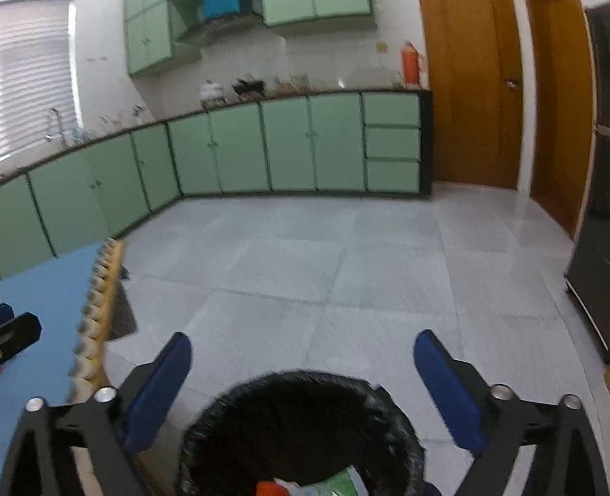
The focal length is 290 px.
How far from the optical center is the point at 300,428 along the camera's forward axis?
0.453 meters

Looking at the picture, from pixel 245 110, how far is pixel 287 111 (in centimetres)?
33.2

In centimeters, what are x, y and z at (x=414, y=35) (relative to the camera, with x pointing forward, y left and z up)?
(174.9, -88.8, 171.9)

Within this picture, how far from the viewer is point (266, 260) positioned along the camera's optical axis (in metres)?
1.380

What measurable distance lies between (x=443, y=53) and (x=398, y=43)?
1.237ft

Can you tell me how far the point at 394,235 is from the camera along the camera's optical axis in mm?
1483

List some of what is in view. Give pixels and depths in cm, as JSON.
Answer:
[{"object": "black-lined bin", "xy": [208, 430], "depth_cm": 36.3}]

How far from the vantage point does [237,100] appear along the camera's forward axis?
7.627 feet

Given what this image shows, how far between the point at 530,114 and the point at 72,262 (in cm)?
288.4

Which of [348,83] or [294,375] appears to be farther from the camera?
[348,83]

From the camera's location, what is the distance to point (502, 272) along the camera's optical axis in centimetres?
109.5

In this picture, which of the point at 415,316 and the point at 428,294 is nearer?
the point at 415,316

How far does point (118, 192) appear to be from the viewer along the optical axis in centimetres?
178.0

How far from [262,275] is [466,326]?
0.871 meters

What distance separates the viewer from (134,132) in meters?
1.847

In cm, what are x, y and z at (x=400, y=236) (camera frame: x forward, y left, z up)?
(146.6, -50.1, 6.1)

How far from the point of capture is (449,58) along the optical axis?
1.758 m

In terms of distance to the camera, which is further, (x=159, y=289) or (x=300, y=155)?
(x=300, y=155)
